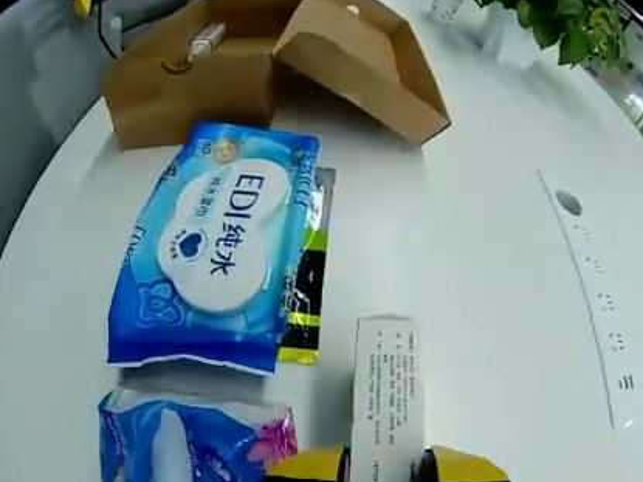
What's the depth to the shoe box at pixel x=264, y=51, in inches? 8.5 inches
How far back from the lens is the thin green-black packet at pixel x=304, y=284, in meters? 0.209 meters
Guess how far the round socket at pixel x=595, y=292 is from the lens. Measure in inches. 9.2 inches
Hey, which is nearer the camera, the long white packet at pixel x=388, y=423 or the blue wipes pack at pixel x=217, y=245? the long white packet
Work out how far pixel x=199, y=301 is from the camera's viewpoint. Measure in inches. 6.6 inches
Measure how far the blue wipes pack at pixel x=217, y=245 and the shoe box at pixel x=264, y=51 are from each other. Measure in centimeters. 14.7 centimeters
